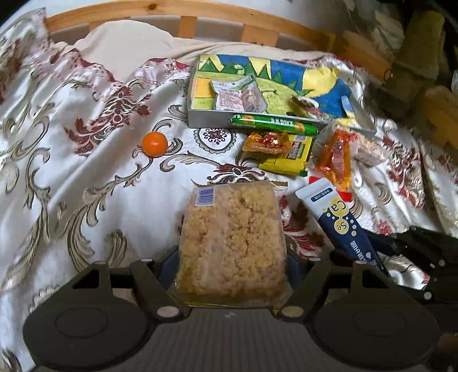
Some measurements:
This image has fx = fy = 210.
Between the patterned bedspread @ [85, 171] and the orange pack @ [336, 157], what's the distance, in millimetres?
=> around 303 millimetres
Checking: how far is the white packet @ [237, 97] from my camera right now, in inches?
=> around 14.0 inches
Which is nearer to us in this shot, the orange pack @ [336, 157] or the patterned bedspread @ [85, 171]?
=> the patterned bedspread
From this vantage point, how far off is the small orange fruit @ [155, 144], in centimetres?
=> around 24.6 centimetres
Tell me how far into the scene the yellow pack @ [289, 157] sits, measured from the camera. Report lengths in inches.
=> around 10.0 inches
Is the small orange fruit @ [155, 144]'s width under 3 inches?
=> yes
